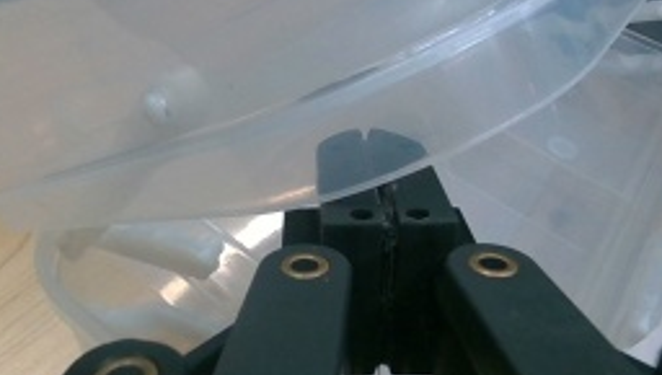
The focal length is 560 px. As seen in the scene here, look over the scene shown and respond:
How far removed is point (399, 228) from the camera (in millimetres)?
85

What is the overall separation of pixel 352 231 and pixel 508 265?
0.075 ft

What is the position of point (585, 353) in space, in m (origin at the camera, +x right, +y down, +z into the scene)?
(0.027, 0.018, 0.061)

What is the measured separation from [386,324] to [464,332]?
0.065 ft

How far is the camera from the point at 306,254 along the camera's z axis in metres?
0.08

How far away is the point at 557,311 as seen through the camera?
6.8cm

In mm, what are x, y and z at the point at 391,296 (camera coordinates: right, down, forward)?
(9, 17, 88)

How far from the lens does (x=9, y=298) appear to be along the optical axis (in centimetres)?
28.4

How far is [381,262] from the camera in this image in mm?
87

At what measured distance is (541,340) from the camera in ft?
0.21

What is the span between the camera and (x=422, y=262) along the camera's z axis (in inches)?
3.38

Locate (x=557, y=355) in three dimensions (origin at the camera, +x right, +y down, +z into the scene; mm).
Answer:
(24, 18, 61)

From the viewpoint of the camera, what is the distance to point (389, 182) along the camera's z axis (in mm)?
98

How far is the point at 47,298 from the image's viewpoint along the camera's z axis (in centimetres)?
28.5
